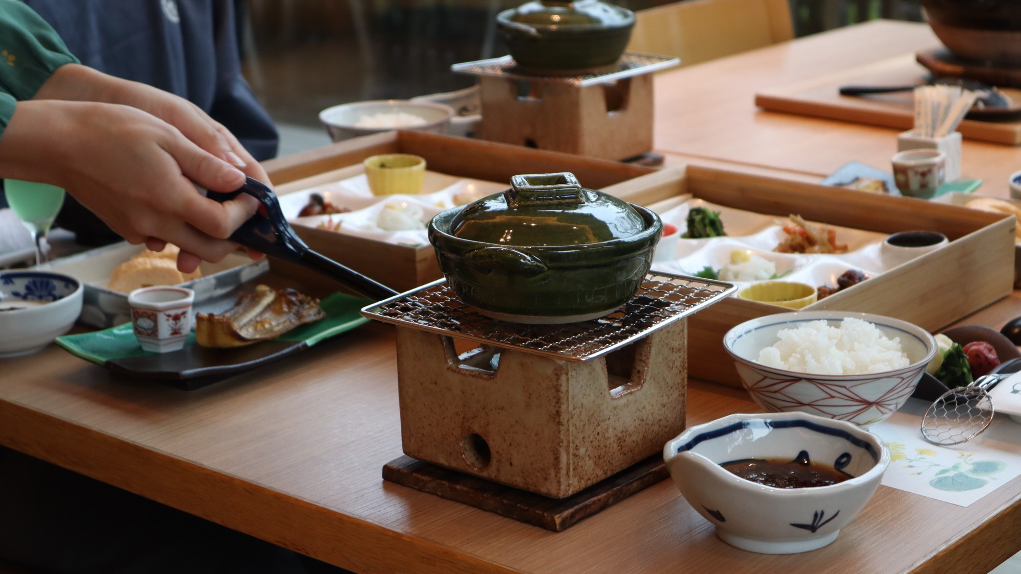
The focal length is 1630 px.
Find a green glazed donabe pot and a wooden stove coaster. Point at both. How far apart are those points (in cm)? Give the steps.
Green glazed donabe pot: at (545, 271), depth: about 90.2 cm
Wooden stove coaster: at (521, 498), depth: about 94.1 cm
Difference across the image: about 13.1 cm
Depth difference = 94.1 - 90.2 = 3.9 cm
Total distance = sqrt(difference across the image^2 + depth difference^2) = sqrt(13.1^2 + 3.9^2) = 13.7 cm
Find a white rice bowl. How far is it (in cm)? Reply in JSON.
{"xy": [833, 357], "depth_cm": 99.4}
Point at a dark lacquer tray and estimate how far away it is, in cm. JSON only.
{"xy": [203, 358], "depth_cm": 117.3}
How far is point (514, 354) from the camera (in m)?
0.920
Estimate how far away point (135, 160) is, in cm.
105.1
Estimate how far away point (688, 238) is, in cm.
136.6
